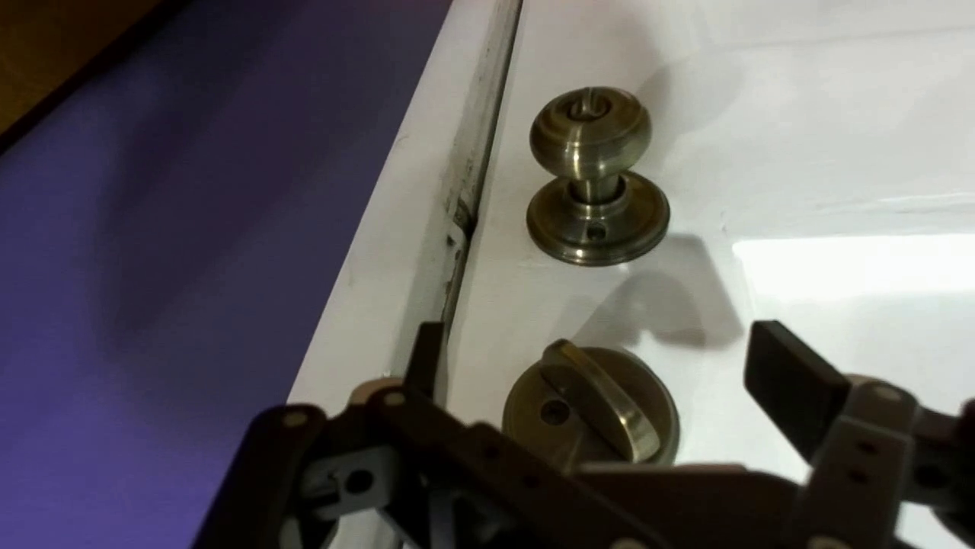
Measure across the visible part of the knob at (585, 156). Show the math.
Physical size ~ 7.7 cm
Endpoints: (571, 91), (608, 263)
Apparent size = sqrt((608 - 571)**2 + (263 - 91)**2) = 176 px
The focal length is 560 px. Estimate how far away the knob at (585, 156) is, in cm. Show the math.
Depth = focal length * physical size / apparent size = 560 * 7.7 / 176 = 24.5 cm
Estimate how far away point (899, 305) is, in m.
0.234
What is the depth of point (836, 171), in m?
0.275
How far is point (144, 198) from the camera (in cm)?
35.6
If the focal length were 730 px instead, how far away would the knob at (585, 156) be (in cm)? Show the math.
Depth = focal length * physical size / apparent size = 730 * 7.7 / 176 = 31.9 cm
